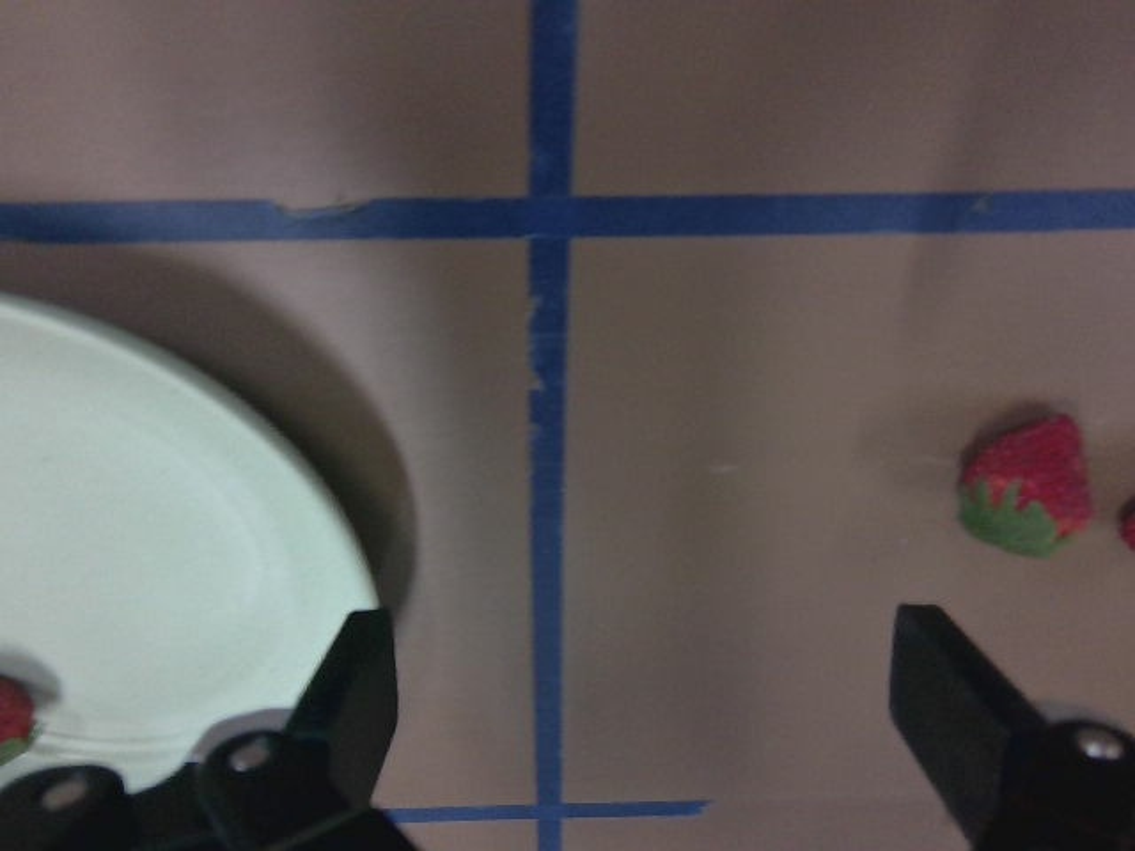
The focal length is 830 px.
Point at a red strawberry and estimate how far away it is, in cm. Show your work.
Location: (1025, 497)
Edge pixels: (1013, 431), (1032, 555)
Size in pixels = √((1032 − 1013)² + (555 − 431)²) = 125 px
Actual size ≈ 3.2 cm
Depth = focal length × actual size / size in pixels = 830 × 3.2 / 125 = 21.2 cm
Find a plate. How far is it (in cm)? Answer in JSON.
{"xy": [183, 568], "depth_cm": 23.9}
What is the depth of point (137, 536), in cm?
23.3
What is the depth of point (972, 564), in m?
0.25
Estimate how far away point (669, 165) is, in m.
0.18
